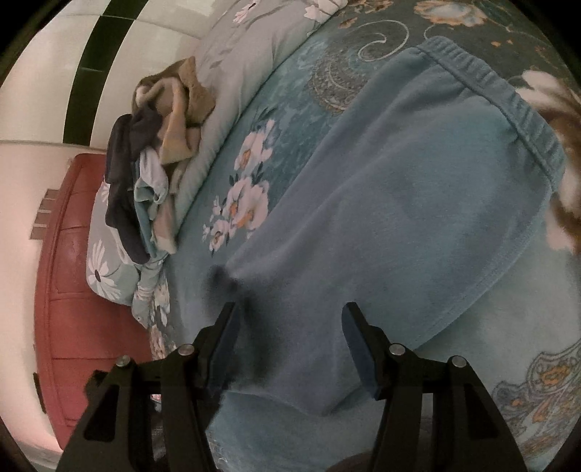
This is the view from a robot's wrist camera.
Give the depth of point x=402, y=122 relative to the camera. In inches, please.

4.5

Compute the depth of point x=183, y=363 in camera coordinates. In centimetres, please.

6.6

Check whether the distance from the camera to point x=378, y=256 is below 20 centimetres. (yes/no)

yes

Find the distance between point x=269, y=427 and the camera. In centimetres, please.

21.4

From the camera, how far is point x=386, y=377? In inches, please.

2.5

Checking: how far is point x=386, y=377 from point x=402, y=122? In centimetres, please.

14.4

